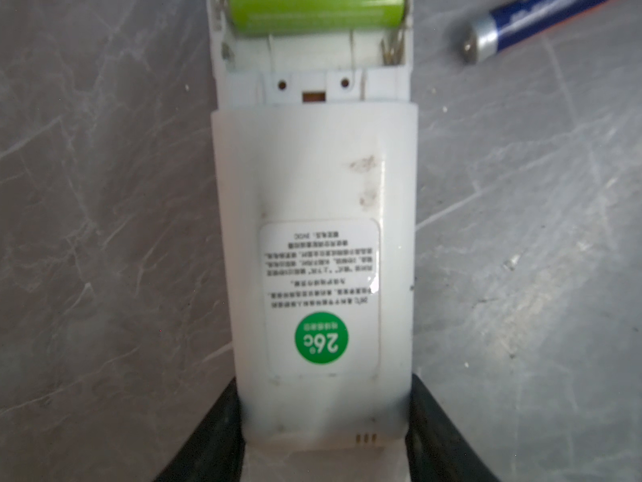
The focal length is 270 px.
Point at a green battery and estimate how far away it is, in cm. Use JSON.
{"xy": [259, 17], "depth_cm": 6.8}
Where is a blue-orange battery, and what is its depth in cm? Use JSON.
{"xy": [502, 27], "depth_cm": 6.7}
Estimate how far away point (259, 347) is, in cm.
7.5
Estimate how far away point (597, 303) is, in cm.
7.8
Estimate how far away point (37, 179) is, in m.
0.12
